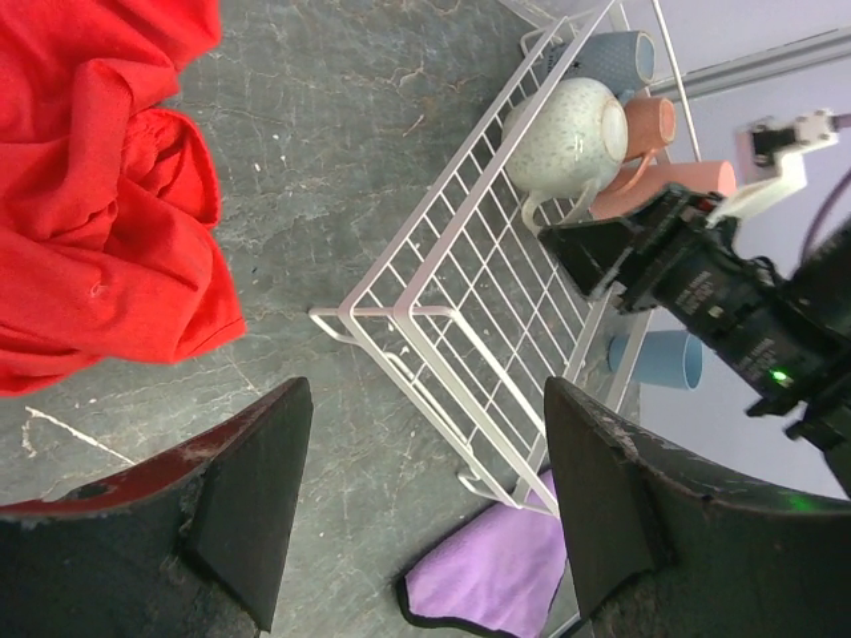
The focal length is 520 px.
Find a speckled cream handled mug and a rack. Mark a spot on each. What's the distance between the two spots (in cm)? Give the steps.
Speckled cream handled mug: pixel (568, 156), depth ≈ 40.7 cm
Rack: pixel (468, 291), depth ≈ 48.7 cm
Gap in the image plane ≈ 12.6 cm
Depth gap = 48.7 - 40.7 = 8.0 cm
Straight-line distance = √(gap in the image plane² + depth gap²) = √(12.6² + 8.0²) = 14.9 cm
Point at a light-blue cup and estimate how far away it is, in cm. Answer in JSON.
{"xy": [669, 362], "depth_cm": 64.7}
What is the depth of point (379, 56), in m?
0.41
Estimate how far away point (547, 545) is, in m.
0.59
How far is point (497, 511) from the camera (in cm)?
51.7
